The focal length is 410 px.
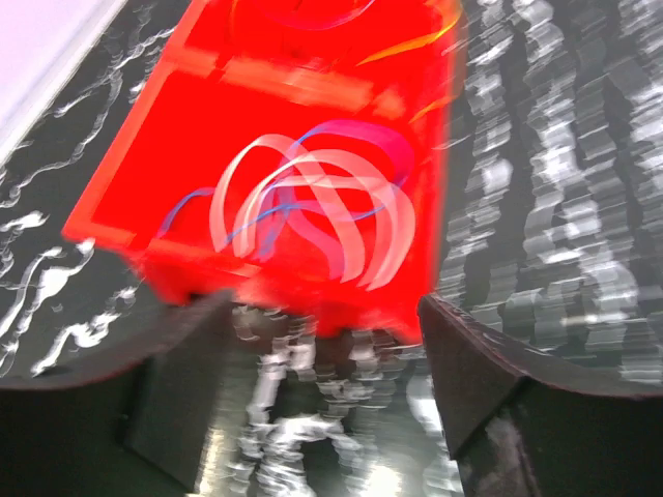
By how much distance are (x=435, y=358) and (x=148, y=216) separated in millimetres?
186

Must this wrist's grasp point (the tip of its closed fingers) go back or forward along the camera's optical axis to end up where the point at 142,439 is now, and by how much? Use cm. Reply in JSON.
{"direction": "back", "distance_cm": 7.2}

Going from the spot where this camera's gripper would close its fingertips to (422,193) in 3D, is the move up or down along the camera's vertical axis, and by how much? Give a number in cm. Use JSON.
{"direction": "up", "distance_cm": 5.5}

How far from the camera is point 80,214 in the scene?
0.18 meters

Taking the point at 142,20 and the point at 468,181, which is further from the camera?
the point at 142,20

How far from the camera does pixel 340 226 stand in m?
0.28

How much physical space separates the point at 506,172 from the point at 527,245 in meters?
0.07

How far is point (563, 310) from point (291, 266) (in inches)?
7.33

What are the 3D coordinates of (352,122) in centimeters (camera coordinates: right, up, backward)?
(1.2, 7.7, -23.9)

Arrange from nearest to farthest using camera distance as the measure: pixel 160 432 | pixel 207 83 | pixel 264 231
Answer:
pixel 160 432 < pixel 207 83 < pixel 264 231

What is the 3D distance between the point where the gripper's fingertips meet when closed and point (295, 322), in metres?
0.10

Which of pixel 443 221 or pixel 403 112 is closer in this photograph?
pixel 403 112

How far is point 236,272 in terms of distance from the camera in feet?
0.59

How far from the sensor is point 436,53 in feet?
0.99

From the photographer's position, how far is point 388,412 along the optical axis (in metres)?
0.23

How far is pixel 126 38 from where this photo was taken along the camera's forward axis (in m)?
0.34

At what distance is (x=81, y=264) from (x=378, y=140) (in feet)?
0.66

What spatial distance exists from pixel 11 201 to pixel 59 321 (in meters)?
0.10

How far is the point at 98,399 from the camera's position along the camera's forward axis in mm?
61

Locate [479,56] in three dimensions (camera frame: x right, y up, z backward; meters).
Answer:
(0.138, 0.185, -0.379)

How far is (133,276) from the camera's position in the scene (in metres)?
0.25

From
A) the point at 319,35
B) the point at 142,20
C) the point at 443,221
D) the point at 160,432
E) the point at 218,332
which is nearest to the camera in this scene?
the point at 160,432

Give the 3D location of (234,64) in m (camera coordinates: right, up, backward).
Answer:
(-0.056, 0.107, -0.229)

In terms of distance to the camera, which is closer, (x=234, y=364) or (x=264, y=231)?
(x=234, y=364)

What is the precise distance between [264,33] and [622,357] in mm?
345

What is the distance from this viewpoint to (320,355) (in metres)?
0.24

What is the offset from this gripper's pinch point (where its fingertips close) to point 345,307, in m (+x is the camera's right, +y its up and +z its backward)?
(0.008, -0.008, -0.052)
